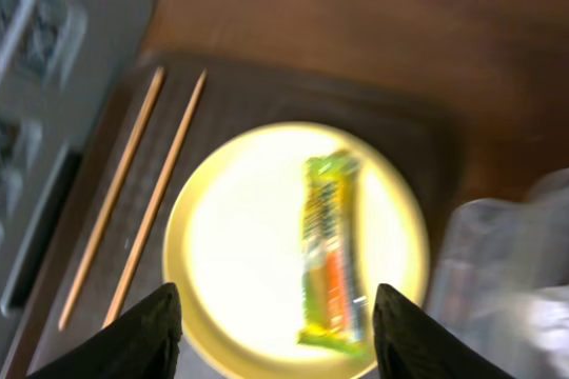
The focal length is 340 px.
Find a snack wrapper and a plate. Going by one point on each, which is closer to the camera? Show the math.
Snack wrapper: pixel (333, 331), depth ≈ 23.2 cm
Plate: pixel (232, 256), depth ≈ 26.6 cm
Comparison: 23.2 < 26.6
Closer to the camera: snack wrapper
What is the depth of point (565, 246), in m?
0.214
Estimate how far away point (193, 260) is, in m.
0.270
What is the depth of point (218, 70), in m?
0.296
